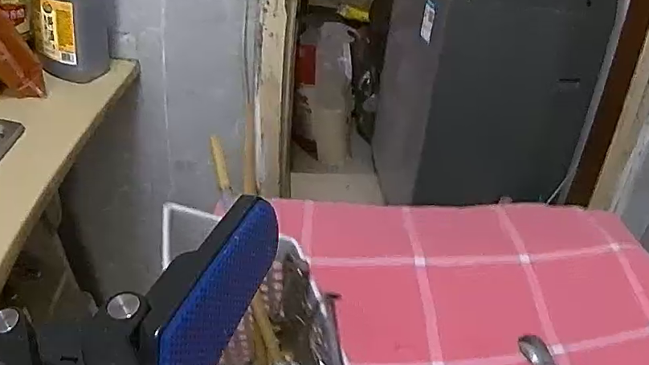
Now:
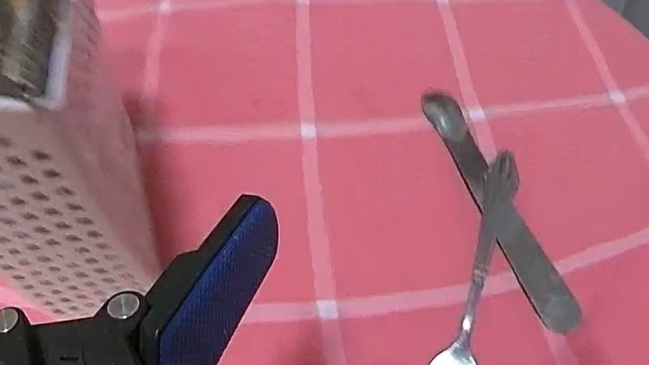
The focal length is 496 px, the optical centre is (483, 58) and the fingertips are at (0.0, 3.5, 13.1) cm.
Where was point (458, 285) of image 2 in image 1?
out of view
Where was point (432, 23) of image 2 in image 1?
[520, 281]
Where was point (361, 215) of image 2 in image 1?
out of view
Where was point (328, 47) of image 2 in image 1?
[445, 304]
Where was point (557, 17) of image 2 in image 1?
[611, 268]
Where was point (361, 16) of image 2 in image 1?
[467, 277]
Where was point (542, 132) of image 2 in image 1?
[605, 359]
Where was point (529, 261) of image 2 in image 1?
out of view
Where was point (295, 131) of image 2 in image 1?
out of view
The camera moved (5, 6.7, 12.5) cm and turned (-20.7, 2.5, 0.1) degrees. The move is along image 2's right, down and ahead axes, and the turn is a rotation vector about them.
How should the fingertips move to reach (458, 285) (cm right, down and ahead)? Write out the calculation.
In image 1: out of view, so can't triangulate
Depth by eye ≈ 22.3 cm
Right of the camera ≈ -1.2 cm
Down from the camera ≈ 11.0 cm
Offset = (right, down, depth) − fingertips = (-1.2, 11.0, 22.3) − (0.0, 3.5, 13.1) = (-1.2, 7.5, 9.2) cm
Between the fingers? no
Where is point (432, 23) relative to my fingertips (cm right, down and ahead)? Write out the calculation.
In image 1: (520, 281)
Lens distortion: too large to triangulate
Depth by eye ≈ 34.7 cm
Right of the camera = (x − centre x) × depth ÷ focal length = (432 − 483) × 34.7 ÷ 496 = -3.6 cm
Down from the camera = (y − centre y) × depth ÷ focal length = (23 − 58) × 34.7 ÷ 496 = -2.4 cm
Offset = (right, down, depth) − fingertips = (-3.6, -2.4, 34.7) − (0.0, 3.5, 13.1) = (-3.6, -5.9, 21.6) cm
Between the fingers? no
